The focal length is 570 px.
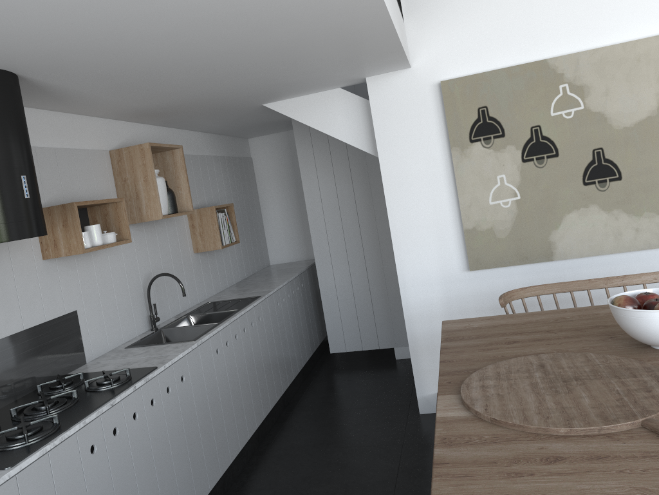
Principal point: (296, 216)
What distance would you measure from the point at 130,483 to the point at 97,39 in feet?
5.91

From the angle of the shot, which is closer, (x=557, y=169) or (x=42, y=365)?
(x=42, y=365)

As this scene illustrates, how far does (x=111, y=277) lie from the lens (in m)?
3.44

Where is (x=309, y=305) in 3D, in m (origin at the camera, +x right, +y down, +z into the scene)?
(0.13, 0.84, 5.44)

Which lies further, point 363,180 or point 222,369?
point 363,180

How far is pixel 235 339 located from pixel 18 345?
4.45ft

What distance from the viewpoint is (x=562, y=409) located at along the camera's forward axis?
5.08ft

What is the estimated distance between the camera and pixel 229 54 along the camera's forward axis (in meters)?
2.61

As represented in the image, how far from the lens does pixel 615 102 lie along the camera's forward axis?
3.34 meters

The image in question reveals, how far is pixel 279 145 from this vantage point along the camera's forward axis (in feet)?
20.1

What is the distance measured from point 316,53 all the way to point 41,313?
6.21 ft

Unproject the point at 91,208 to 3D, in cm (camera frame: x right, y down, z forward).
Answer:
(-119, -5, 330)

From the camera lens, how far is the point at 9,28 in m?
1.84

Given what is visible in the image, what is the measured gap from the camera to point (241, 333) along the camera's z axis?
12.3ft

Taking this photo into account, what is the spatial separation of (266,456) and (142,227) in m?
1.70

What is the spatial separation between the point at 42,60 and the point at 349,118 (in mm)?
2226

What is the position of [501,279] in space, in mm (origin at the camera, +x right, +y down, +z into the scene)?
(1312, 400, 3649)

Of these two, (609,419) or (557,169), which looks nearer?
(609,419)

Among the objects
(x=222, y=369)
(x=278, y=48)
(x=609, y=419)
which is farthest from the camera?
(x=222, y=369)

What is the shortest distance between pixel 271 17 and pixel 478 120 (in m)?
1.85

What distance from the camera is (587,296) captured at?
3.52 metres

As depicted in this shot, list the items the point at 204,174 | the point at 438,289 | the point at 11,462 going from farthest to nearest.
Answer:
1. the point at 204,174
2. the point at 438,289
3. the point at 11,462

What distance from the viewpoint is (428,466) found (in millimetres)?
3154
